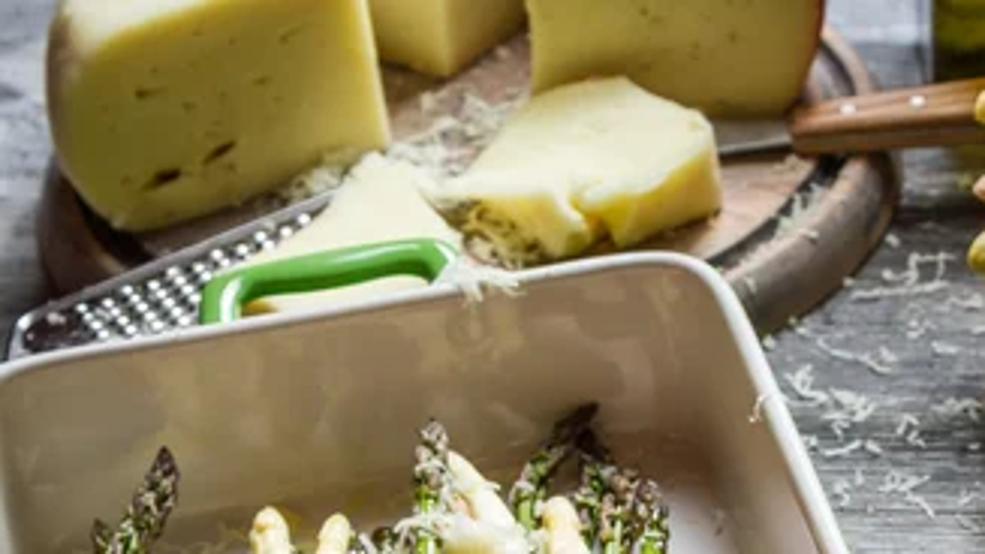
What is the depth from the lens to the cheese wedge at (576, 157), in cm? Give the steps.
Edge pixels: (428, 194), (717, 145)
True size across the view ≈ 9.9 cm
Size in pixels = √((717 − 428)² + (194 − 145)²) = 293 px
Focal length ≈ 4680 px
Depth = focal length × true size ÷ size in pixels = 4680 × 9.9 ÷ 293 = 158.1 cm
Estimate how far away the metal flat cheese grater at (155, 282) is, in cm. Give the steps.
Edge pixels: (8, 339), (319, 213)
True size across the view ≈ 11.0 cm
Size in pixels = √((319 − 8)² + (339 − 213)²) = 336 px
Depth = focal length × true size ÷ size in pixels = 4680 × 11.0 ÷ 336 = 153.2 cm
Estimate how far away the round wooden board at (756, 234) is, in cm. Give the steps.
Edge pixels: (37, 207), (904, 174)
True size across the view ≈ 29.9 cm
Size in pixels = √((904 − 37)² + (207 − 174)²) = 868 px
Depth = focal length × true size ÷ size in pixels = 4680 × 29.9 ÷ 868 = 161.2 cm
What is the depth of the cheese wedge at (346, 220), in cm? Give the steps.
Edge pixels: (257, 310), (413, 168)
True size across the view ≈ 7.1 cm
Size in pixels = √((413 − 257)² + (310 − 168)²) = 211 px
Depth = focal length × true size ÷ size in pixels = 4680 × 7.1 ÷ 211 = 157.5 cm
